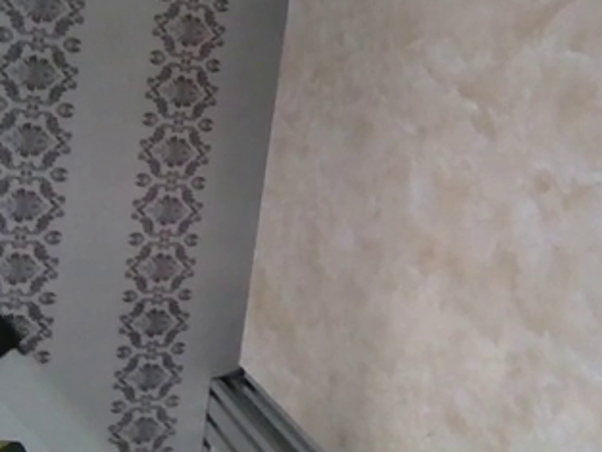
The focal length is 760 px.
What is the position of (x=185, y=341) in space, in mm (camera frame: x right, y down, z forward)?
(-119, 121, 828)

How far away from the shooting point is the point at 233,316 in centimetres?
84.6

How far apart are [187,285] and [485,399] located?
1.395ft

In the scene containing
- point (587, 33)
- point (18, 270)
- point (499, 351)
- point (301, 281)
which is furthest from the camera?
point (18, 270)

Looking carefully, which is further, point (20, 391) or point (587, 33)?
point (20, 391)

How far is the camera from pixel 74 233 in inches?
29.44

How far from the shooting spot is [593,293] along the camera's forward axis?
0.382 metres

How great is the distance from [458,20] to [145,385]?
52.0 cm

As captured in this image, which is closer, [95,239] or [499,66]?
[499,66]

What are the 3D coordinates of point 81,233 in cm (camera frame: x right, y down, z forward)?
(-20.5, 0.6, 75.2)

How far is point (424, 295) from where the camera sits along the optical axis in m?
0.515

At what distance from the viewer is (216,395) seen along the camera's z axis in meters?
0.839

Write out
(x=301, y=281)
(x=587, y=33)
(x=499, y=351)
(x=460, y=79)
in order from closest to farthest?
1. (x=587, y=33)
2. (x=499, y=351)
3. (x=460, y=79)
4. (x=301, y=281)

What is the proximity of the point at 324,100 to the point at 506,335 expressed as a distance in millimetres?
288

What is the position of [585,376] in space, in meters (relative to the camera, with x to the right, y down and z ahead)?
(0.150, 0.079, 0.387)

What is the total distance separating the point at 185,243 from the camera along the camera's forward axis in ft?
2.623

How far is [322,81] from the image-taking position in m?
0.649

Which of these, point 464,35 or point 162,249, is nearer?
point 464,35

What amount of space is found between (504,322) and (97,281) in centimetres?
45.6

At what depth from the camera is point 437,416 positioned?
0.499m

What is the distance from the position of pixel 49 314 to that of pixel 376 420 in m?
0.356

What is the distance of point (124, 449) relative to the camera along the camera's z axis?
0.828 metres

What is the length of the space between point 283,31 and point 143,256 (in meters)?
0.269
